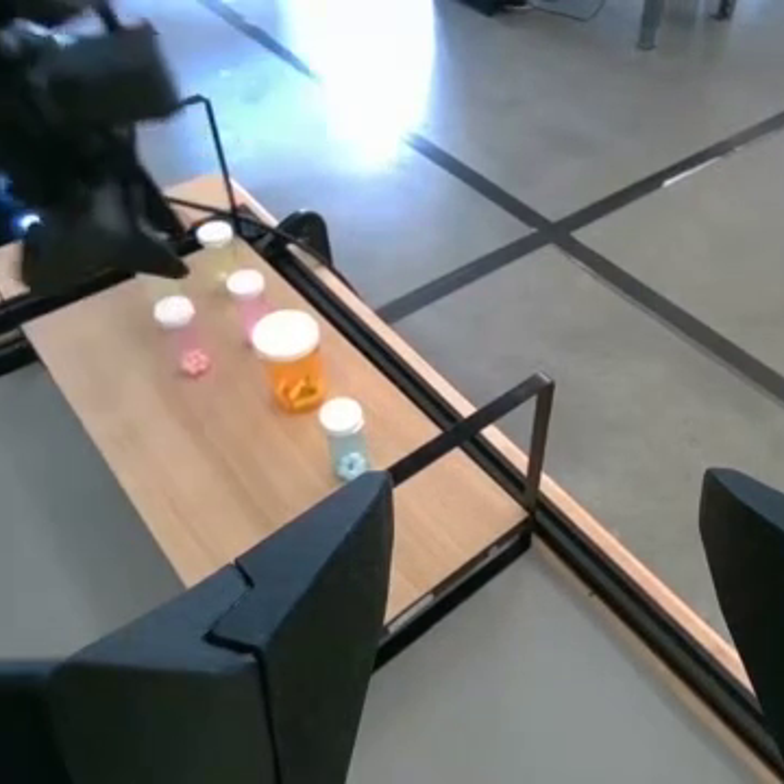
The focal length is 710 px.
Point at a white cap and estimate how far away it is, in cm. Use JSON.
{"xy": [286, 336], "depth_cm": 48.0}
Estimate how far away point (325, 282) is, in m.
0.674
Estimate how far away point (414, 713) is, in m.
0.428
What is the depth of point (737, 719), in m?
0.419
